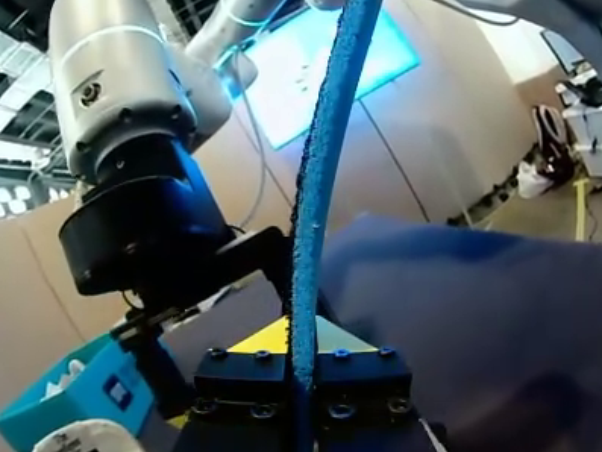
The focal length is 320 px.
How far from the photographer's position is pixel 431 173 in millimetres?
2163

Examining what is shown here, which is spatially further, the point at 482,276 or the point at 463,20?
the point at 463,20

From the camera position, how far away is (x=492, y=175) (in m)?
2.24

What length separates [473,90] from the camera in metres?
2.11

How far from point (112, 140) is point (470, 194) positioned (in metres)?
2.52

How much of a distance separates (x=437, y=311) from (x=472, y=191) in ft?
7.37

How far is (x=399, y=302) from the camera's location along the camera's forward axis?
0.42 meters

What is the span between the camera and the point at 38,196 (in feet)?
18.47

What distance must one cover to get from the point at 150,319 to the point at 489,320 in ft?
0.97

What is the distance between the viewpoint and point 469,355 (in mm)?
250

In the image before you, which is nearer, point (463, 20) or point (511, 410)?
point (511, 410)

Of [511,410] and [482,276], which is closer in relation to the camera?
[511,410]

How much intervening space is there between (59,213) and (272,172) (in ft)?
5.89

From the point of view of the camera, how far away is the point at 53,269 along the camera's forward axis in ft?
6.28

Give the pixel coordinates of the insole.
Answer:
[328,96]

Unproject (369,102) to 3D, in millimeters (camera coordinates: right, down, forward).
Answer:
(462, -827, 2013)

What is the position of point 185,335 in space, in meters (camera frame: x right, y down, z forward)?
(-0.321, 0.314, 0.826)

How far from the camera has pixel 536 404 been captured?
0.509 feet
